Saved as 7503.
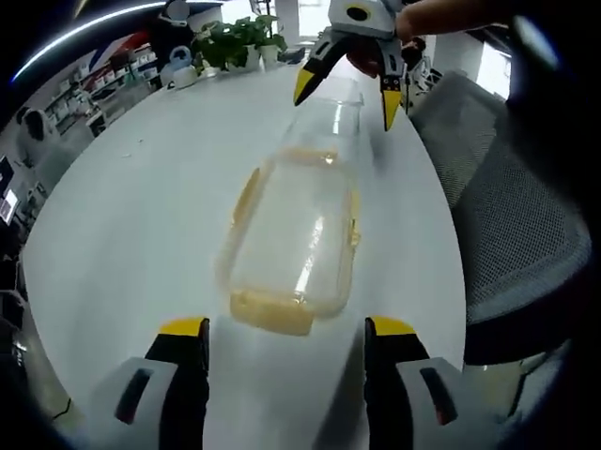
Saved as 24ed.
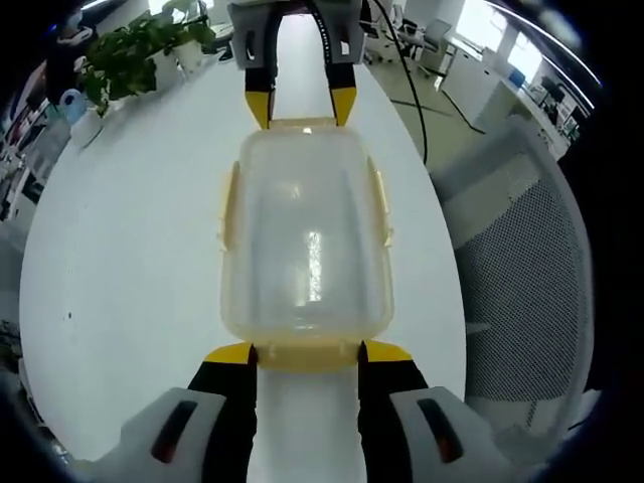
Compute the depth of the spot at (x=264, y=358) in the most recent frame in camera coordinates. Approx. 106 millimeters.
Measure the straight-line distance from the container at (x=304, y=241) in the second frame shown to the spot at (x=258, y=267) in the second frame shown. Approx. 46 millimeters.
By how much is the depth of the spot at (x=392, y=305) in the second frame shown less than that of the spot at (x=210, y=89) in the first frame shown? 307 millimeters.
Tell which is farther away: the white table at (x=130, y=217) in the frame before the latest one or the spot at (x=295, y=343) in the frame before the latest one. The white table at (x=130, y=217) in the frame before the latest one.
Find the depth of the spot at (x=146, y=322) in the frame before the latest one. Approx. 131 millimeters.
